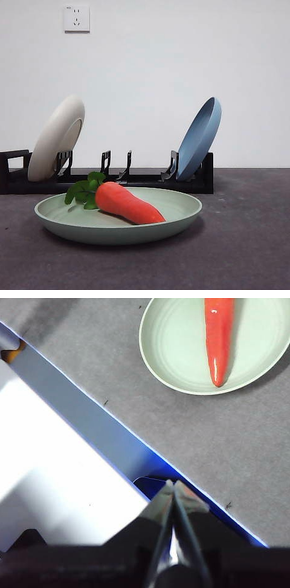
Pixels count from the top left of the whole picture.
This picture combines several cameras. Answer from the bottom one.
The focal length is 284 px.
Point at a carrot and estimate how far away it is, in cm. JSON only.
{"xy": [219, 329], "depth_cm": 35.6}
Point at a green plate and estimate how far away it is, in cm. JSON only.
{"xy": [176, 336], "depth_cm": 40.0}
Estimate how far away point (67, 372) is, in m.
0.435
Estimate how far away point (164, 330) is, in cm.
40.9
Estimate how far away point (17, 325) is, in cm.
49.5
